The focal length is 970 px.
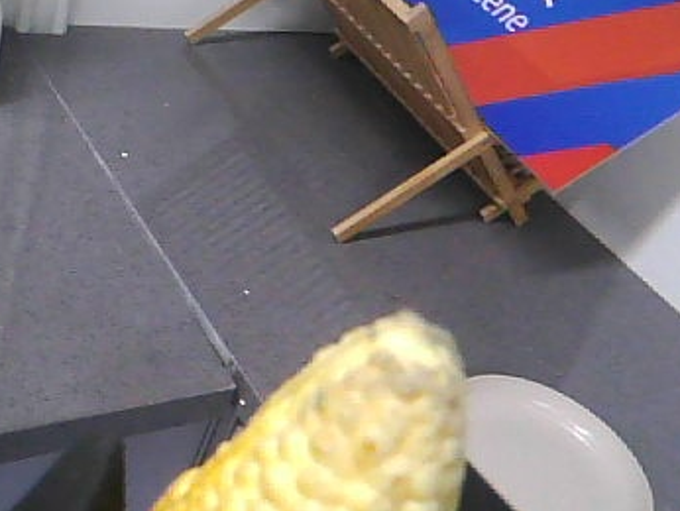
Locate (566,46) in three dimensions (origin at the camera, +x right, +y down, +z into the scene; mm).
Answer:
(244, -226, 1080)

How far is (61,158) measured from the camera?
1013mm

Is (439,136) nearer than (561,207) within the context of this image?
Yes

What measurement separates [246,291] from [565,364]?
13.52 inches

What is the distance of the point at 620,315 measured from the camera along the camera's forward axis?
114.5 cm

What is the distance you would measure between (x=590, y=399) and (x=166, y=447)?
0.432 metres

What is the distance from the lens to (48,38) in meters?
1.204

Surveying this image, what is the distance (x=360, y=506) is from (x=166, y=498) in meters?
0.028

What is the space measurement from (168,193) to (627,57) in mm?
502

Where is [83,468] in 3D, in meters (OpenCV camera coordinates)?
(-0.029, 0.024, 0.107)

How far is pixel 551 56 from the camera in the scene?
1.080 meters

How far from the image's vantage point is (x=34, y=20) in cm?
120.8

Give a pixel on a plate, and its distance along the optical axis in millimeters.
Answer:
[561, 462], 895 millimeters

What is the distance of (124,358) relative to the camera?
815 mm

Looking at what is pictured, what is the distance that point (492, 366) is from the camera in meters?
0.985

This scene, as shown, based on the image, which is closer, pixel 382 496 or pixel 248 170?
pixel 382 496

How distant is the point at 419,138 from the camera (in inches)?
51.97

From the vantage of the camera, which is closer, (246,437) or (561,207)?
(246,437)
